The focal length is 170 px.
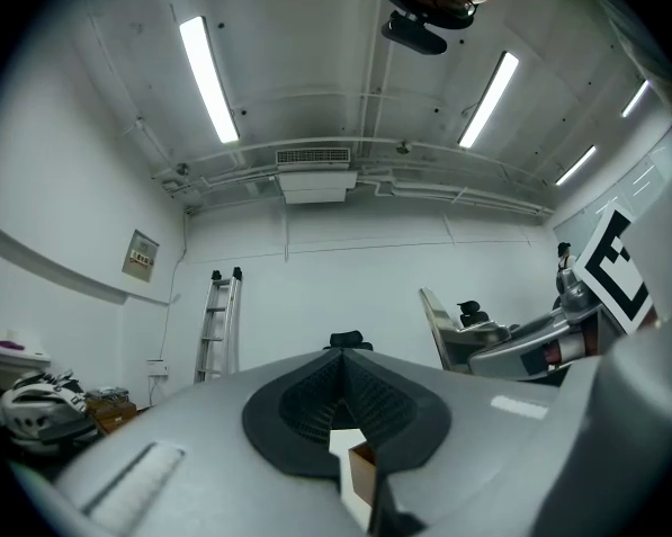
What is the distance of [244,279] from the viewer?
4.939 m

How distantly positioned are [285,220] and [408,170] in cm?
491.7

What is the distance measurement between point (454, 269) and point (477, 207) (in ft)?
13.443

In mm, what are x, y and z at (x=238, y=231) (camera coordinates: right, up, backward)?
(-3484, 1331, -5591)

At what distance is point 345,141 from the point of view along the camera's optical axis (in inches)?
186.23

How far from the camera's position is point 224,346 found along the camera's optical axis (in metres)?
3.576

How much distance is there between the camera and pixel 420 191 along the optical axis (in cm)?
498.7

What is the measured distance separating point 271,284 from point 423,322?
4626 mm

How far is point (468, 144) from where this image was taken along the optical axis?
10.938 ft

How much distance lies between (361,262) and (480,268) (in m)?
4.574

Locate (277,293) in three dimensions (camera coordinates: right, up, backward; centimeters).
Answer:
(-169.7, -71.3, -478.8)

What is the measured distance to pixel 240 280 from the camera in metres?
4.828

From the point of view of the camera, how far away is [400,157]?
5.493 m

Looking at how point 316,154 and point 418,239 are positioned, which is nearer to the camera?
point 316,154

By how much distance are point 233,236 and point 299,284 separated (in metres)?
3.066

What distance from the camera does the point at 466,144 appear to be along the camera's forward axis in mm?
3347

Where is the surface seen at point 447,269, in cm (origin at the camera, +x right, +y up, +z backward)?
(378.7, -2.3, -516.3)

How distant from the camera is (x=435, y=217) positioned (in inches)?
236.24

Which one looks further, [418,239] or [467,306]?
[418,239]

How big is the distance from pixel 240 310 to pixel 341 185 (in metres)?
4.777
